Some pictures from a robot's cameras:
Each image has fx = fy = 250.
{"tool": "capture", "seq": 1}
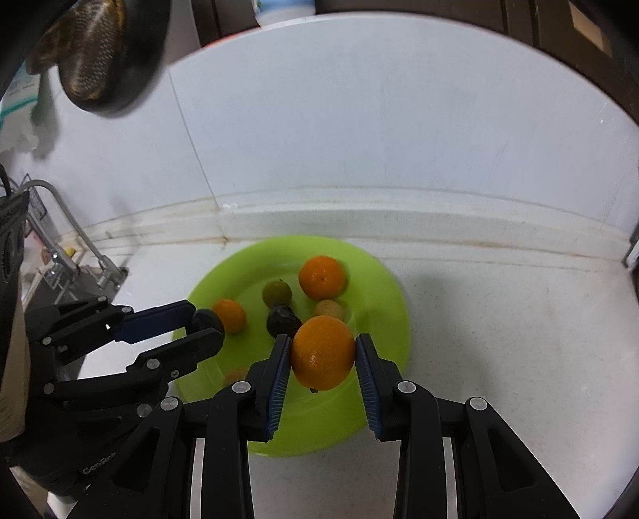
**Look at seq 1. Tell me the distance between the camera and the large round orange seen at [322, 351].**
Maybe 106 mm.

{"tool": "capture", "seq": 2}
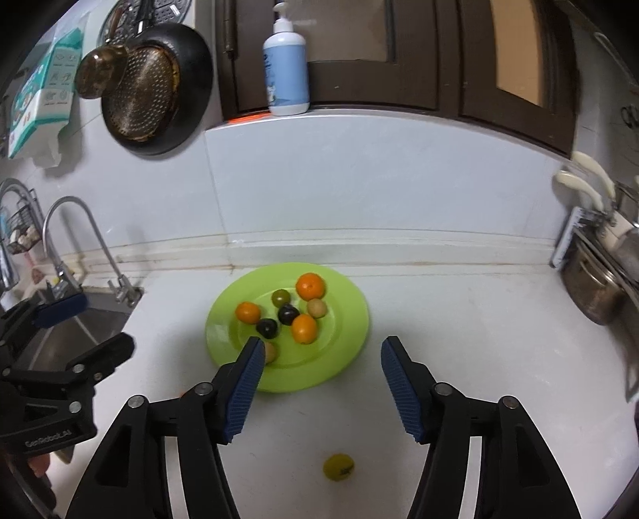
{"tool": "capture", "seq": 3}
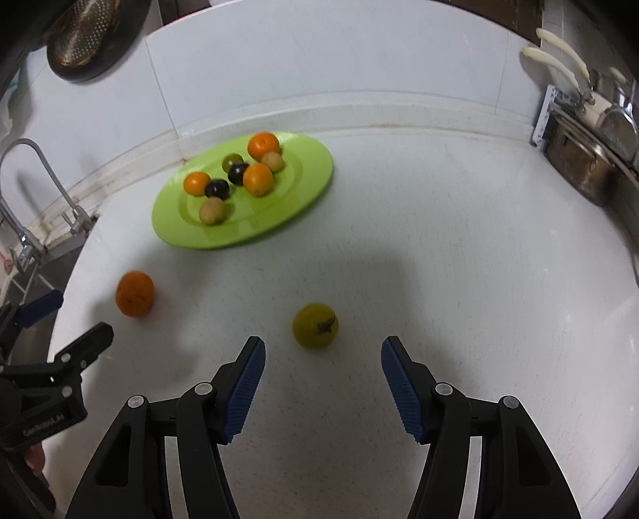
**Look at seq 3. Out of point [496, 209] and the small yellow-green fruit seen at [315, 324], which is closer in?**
That's the small yellow-green fruit seen at [315, 324].

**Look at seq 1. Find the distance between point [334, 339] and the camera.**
110 mm from the camera.

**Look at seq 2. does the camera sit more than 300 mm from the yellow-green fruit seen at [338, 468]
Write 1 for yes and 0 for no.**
0

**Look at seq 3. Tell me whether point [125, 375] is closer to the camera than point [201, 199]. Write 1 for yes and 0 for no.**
1

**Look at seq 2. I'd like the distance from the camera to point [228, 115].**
The depth is 322 mm.

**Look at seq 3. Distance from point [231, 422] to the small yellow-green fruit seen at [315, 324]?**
Looks like 80 mm.

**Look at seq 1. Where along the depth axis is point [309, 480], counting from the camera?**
Somewhere near 130 mm.

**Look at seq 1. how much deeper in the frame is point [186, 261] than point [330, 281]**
About 96 mm further away.

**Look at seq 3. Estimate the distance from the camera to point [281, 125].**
319 mm.

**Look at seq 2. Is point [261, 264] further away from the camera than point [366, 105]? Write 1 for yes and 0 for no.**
1

